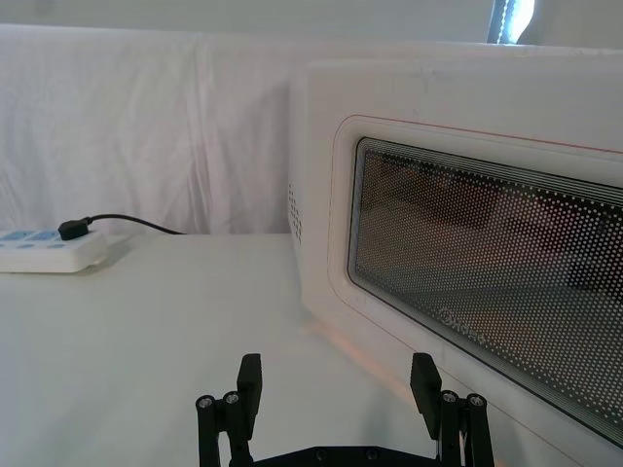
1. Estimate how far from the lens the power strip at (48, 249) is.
17.8 inches.
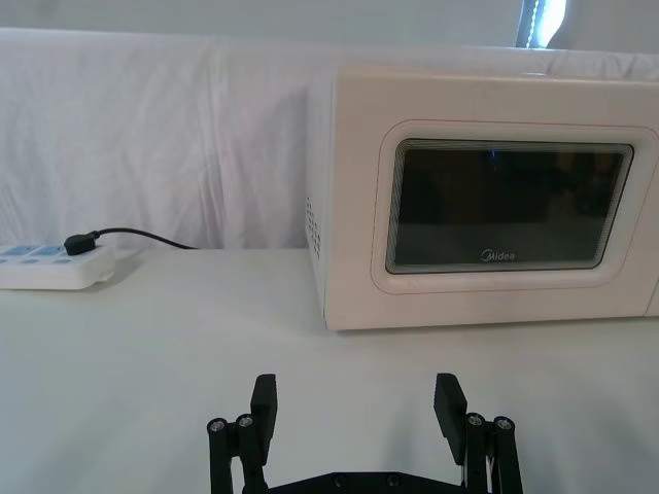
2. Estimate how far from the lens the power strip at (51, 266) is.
17.9 inches.
